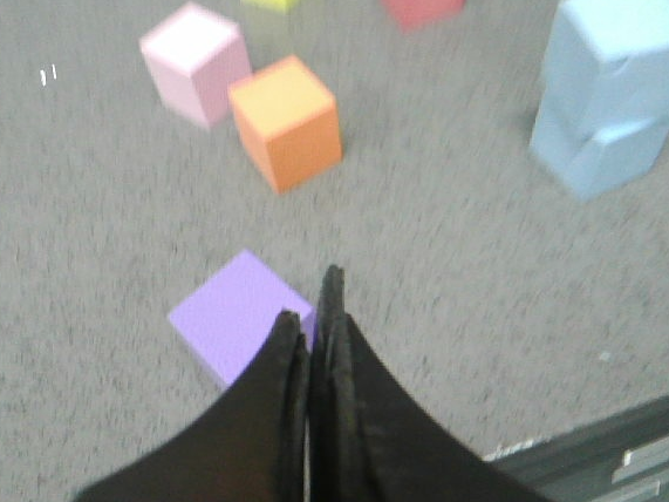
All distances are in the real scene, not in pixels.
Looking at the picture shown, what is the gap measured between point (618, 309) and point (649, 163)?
11.6cm

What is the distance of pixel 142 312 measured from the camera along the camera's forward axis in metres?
0.40

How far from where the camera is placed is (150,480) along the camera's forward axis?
6.1cm

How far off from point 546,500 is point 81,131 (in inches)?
20.74

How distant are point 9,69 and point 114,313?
0.34 m

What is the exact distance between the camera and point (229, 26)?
1.535ft

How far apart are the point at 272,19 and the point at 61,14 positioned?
9.64 inches

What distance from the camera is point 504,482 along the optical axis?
0.07 m

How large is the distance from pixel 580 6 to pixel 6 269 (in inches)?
16.98

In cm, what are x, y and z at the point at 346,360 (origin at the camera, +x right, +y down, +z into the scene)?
(0.2, 1.8, 9.8)

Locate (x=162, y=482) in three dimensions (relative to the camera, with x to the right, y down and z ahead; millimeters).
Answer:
(-18, 24, 61)

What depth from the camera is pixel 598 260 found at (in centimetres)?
38.4

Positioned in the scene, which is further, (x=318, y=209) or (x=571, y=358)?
(x=318, y=209)

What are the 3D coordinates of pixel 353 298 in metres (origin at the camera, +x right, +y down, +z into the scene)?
(0.012, 0.032, 0.385)

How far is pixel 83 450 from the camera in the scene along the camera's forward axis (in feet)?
1.13

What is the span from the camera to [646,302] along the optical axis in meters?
0.36

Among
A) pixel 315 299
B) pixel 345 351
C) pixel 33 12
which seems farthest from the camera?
pixel 33 12

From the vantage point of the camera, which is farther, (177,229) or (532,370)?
(177,229)

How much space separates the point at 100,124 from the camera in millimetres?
511

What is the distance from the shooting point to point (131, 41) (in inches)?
22.81

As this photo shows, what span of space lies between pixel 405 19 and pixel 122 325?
0.37m

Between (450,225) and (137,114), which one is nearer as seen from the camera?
(450,225)

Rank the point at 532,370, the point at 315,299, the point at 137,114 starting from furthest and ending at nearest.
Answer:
the point at 137,114
the point at 315,299
the point at 532,370
